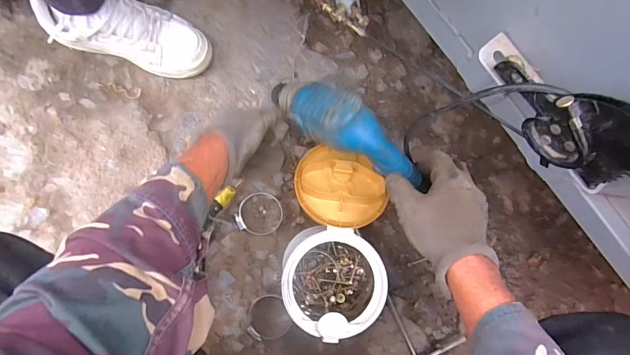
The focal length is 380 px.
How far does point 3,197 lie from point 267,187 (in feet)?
1.285

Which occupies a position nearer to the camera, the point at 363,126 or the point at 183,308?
the point at 183,308

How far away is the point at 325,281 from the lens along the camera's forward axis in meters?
0.598

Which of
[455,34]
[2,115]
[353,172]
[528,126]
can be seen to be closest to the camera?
[528,126]

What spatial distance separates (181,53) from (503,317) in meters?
0.534

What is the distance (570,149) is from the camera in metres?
0.309

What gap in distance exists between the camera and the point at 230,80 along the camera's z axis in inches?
24.74

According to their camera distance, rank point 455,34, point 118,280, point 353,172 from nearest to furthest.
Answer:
point 118,280 → point 455,34 → point 353,172

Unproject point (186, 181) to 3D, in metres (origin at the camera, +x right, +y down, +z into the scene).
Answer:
(-0.124, 0.004, 0.374)

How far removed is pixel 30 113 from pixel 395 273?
0.629m

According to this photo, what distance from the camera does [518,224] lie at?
0.673 meters

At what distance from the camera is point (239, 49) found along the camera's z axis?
633 mm

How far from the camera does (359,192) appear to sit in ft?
1.696

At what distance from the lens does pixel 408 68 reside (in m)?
0.662

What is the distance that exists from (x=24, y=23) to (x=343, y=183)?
0.550 meters

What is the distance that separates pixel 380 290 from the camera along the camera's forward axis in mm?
474

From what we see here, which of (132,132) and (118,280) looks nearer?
(118,280)

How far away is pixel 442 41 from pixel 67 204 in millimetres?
580

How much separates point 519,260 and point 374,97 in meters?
0.386

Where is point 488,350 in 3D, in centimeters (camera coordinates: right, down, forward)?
(13.7, 13.7, 29.8)

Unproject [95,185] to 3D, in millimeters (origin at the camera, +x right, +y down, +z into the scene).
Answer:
(-338, 13, 600)

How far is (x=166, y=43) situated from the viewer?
56.6cm

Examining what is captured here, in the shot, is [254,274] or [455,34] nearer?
[455,34]
